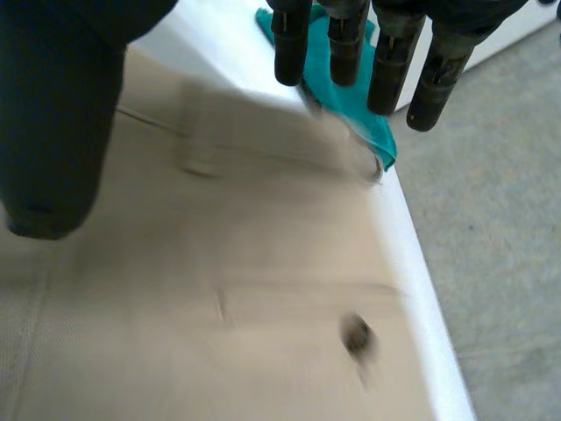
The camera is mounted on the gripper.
Is the point at x=526, y=399 nearer to the camera than the point at x=472, y=187, or the other way round? Tell me briefly.

The point at x=526, y=399, it seems.

Tell me the distance from the viewpoint to the point at x=470, y=364. Answer in millimetres. No need to be exact. Tell me briefly.

561 mm from the camera.

Compute the depth of the point at x=329, y=107 in camera coordinates. Answer in millimetres. No need to be exact. Tell me briefly.

464 mm or so.

i need the depth for the point at x=552, y=174
Answer in millimetres. No need to be exact. Tell me briefly.

591 mm.

Compute the depth of the point at x=532, y=134 in camera coordinates. Answer in millimetres. No need to be exact. Tell me briefly.

It's 639 mm away.

How much distance separates the camera from the point at x=269, y=94? Answer in millimetres. No need to be exact. Tell me briefly.

The point at x=269, y=94 sits about 402 mm away.

Kindly provide the distance between the point at x=526, y=399 and the point at x=552, y=174. Answer in millimetres. No need to be exact. Tell me briefly.

About 366 mm apart.

